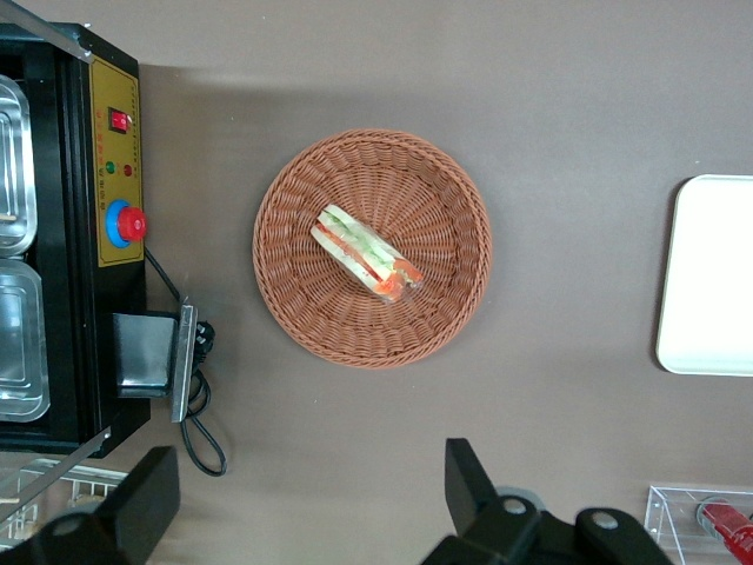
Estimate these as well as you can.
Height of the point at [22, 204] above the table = 12.1 centimetres
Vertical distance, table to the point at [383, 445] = 0.0 centimetres
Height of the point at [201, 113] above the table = 0.0 centimetres
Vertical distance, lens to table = 61.6 centimetres
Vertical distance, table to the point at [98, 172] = 10.8 centimetres
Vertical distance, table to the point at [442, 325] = 4.7 centimetres
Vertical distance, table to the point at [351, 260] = 9.9 centimetres
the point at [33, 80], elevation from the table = 13.4 centimetres
